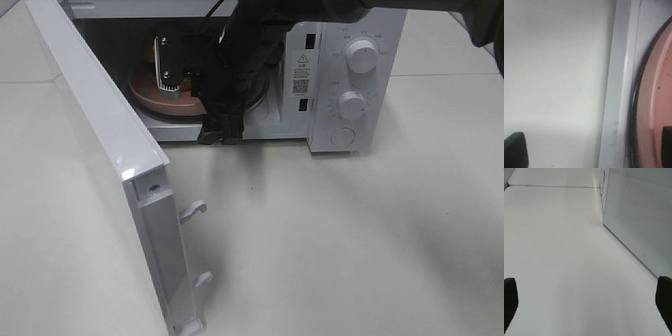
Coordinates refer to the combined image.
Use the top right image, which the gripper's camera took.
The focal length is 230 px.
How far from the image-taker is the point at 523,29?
0.197 m

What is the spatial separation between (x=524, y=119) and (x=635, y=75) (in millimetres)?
98

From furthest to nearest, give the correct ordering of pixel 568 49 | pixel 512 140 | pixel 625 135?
pixel 568 49 > pixel 625 135 > pixel 512 140

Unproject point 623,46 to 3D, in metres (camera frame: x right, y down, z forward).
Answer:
(0.029, -0.031, 0.190)

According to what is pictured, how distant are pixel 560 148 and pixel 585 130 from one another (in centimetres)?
2.7

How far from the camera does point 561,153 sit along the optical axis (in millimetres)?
206

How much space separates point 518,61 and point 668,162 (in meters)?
0.139

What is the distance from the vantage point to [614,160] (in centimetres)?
17.8

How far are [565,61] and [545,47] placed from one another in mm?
21

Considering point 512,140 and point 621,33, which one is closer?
point 512,140

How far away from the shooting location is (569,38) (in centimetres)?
21.1

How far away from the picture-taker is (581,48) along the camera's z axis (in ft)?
0.704

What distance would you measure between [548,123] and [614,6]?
0.127 metres

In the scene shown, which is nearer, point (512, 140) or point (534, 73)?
point (512, 140)

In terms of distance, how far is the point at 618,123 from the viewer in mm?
180

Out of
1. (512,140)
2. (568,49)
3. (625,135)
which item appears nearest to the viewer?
(512,140)

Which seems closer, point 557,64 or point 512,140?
point 512,140

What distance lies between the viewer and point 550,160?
7.97 inches

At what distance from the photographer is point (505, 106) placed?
19.1 cm

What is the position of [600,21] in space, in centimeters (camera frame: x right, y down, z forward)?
(1.2, -5.9, 22.2)

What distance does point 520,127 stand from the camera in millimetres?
194

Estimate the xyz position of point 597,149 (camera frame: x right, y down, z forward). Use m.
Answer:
(0.009, 0.060, 0.217)

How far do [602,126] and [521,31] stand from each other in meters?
0.111
